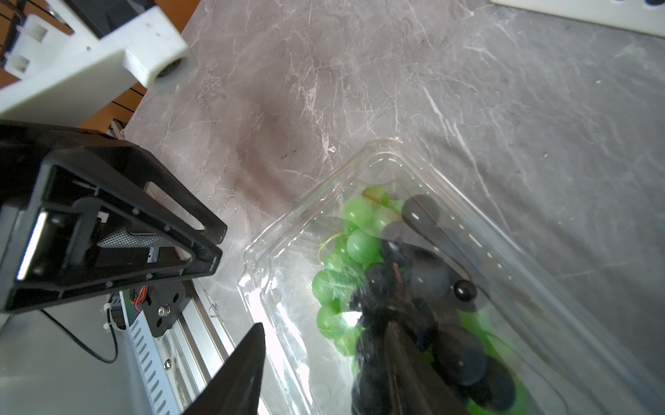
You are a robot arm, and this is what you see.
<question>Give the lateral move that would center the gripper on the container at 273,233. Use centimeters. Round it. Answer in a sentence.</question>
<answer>Measured left/right from the fingertips, the container at 273,233 sits 5 centimeters to the left.</answer>
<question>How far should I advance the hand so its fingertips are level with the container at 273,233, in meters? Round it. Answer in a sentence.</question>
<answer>The along-axis distance from the fingertips to the container at 273,233 works out to 0.13 meters.</answer>
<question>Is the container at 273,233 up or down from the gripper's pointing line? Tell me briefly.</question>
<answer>Move the gripper down.</answer>
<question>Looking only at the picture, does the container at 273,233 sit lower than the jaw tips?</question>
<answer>No.</answer>
